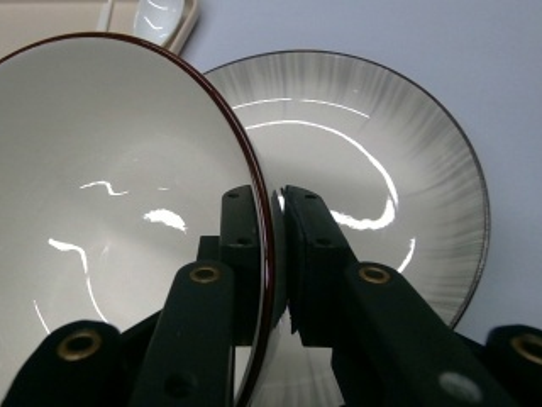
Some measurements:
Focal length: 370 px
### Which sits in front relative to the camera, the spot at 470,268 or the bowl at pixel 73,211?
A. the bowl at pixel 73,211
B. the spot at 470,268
B

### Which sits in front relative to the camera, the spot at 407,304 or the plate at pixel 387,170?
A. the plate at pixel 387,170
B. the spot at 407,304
B

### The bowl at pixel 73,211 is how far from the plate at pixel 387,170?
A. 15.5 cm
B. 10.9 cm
A

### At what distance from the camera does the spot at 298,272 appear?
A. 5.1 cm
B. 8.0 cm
B

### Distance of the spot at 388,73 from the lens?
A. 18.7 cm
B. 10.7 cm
A

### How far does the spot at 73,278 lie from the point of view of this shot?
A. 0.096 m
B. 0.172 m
B

